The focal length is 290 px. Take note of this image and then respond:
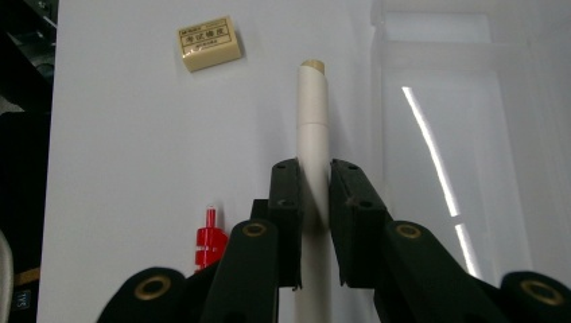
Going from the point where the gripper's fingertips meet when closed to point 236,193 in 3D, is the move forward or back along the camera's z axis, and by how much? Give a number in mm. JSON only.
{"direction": "forward", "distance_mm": 33}

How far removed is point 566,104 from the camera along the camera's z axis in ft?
0.486

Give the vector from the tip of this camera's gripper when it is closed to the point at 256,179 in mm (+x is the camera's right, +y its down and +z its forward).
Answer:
(-23, 0, 34)

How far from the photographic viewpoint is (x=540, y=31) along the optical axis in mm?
164

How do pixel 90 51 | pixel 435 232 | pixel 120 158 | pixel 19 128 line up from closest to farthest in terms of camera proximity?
pixel 435 232
pixel 120 158
pixel 90 51
pixel 19 128

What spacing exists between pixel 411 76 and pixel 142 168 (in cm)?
15.3

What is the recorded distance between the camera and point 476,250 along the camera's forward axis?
0.421ft

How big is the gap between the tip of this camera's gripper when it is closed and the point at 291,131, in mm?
49

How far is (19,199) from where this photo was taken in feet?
0.850

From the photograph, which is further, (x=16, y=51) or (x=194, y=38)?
(x=16, y=51)

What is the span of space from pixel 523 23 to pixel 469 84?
0.054 meters

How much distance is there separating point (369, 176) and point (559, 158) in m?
0.091

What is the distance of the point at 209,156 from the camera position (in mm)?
153

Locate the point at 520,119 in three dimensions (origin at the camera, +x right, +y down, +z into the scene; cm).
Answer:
(12.0, -2.2, 14.7)

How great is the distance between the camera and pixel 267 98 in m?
0.162

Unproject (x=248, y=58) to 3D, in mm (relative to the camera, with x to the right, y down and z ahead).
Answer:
(-21, -61, 172)

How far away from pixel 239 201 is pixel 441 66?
0.132 meters

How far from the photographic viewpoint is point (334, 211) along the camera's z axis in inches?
3.32

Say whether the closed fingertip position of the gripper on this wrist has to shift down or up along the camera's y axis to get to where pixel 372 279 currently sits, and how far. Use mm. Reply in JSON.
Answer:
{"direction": "down", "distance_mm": 20}

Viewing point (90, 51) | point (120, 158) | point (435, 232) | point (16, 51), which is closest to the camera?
point (435, 232)

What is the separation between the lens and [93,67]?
0.177 meters

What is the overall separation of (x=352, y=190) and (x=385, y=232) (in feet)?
0.046

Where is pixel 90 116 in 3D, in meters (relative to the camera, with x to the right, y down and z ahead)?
(-0.111, -0.026, 0.166)

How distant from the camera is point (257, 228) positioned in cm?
6.8

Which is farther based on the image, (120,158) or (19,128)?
(19,128)

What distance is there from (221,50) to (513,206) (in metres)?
0.165

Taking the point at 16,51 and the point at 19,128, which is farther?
the point at 16,51
